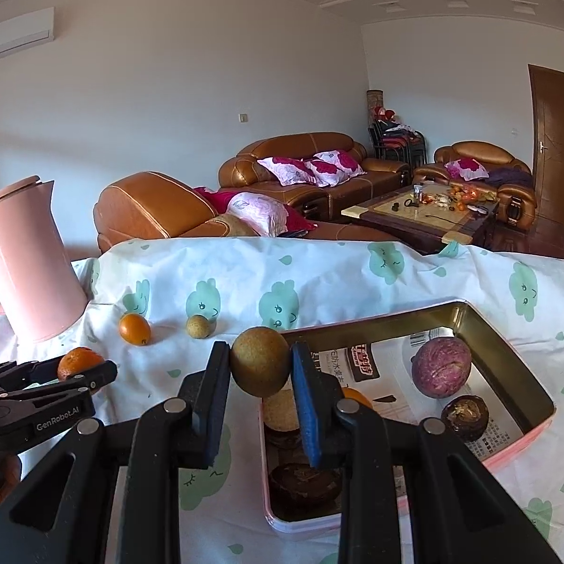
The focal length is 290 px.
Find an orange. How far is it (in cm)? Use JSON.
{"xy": [135, 330], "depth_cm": 29.3}
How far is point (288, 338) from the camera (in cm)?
23.0
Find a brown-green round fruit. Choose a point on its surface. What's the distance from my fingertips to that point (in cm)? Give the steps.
Where the fingertips would meet: at (260, 355), depth ≈ 12.9 cm
Brown-green round fruit: at (260, 358), depth ≈ 10.9 cm
Ahead = object depth - fingertip depth = 10.9 - 12.9 = -2.0 cm
Right of the fingertips ≈ 0.0 cm
Down from the fingertips ≈ -0.4 cm
Straight-line distance = sqrt(ahead^2 + right^2 + down^2) = sqrt((-2.0)^2 + 0.0^2 + (-0.4)^2) = 2.0 cm
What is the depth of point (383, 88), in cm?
348.6
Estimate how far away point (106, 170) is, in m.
2.00
